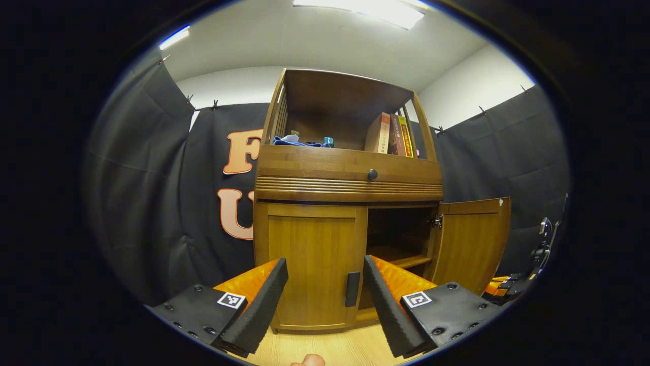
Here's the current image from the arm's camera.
**What is the depth value of the shelf near (398, 256)? Give it in m.**
~0.528 m

**What is the depth value of the wooden double-door shoe cabinet near (348, 172)? Give it in m.**
~0.395 m

**What is the depth value of the spot at pixel (314, 63)? Give it in m.**
~1.733 m

**What is the depth value of the spot at pixel (393, 239)? Give it in m.**
~0.689 m

**What is the depth value of the spot at pixel (398, 87)? Give it in m.**
~0.582 m

**What is the depth value of the spot at pixel (391, 251)? Give it in m.**
~0.596 m

